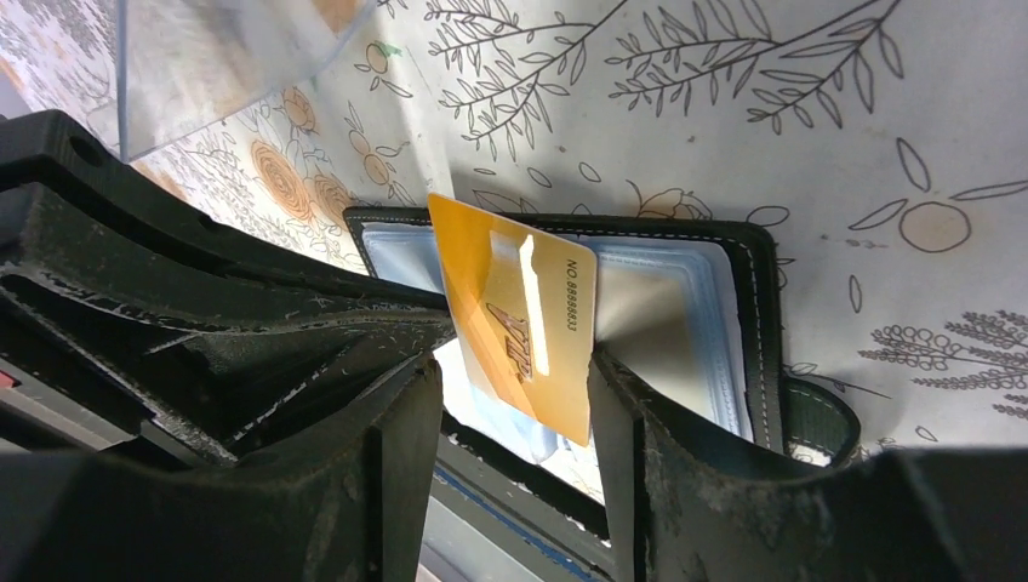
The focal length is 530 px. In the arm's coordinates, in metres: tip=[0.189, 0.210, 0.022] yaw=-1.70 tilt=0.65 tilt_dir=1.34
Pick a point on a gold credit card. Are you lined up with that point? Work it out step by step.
Gold credit card: at (519, 273)
Spot straight below the gripper: (541, 335)
Offset right in the image ≈ -0.009 m
Offset up in the image ≈ 0.019 m
Image right, in the arm's axes = (cos(yaw), sin(yaw)) = (cos(-1.70), sin(-1.70)) = (-0.129, -0.992)
Image up, in the arm's axes = (-sin(yaw), cos(yaw)) = (0.992, -0.129)
Move = offset right * image right + offset up * image up = -0.009 * (-0.129, -0.992) + 0.019 * (0.992, -0.129) = (0.020, 0.006) m
New position = tip + move = (0.189, 0.210) + (0.020, 0.006) = (0.209, 0.216) m
Length of the move = sqrt(0.020^2 + 0.006^2) = 0.021 m
Lined up (within 0.02 m)? 0.021 >= 0.02, so no
